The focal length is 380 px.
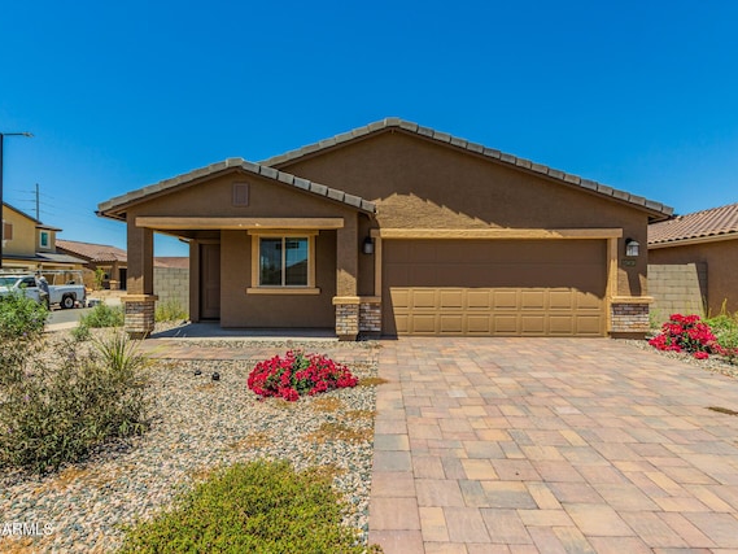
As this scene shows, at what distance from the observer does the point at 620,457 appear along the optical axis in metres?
3.36

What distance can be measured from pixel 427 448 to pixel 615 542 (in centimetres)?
158

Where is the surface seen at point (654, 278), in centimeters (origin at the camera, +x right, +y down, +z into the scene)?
(864, 4, 1125)

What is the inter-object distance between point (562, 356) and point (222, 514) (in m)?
6.77

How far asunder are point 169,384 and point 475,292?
6.75 m

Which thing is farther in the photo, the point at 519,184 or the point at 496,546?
the point at 519,184

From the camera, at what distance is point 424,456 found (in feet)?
11.1

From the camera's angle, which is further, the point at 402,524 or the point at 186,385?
the point at 186,385

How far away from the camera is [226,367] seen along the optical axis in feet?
21.2

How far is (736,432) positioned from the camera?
385cm

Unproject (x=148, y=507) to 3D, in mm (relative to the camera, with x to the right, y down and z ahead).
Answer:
(-1516, 1590, 2635)

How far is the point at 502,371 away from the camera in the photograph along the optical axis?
6.16 m

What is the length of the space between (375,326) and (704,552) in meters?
7.13

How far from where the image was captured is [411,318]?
929 cm

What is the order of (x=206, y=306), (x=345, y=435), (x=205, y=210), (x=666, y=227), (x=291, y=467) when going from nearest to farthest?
1. (x=291, y=467)
2. (x=345, y=435)
3. (x=205, y=210)
4. (x=206, y=306)
5. (x=666, y=227)

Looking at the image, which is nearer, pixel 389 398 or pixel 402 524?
pixel 402 524

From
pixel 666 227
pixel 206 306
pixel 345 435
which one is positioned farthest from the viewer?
pixel 666 227

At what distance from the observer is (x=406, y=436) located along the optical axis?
379cm

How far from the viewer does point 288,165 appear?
949 centimetres

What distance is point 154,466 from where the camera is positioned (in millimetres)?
3203

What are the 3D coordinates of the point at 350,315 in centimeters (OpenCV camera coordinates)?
(-39, 86, 836)

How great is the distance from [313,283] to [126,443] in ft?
20.6

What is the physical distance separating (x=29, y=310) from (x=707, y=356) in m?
12.9
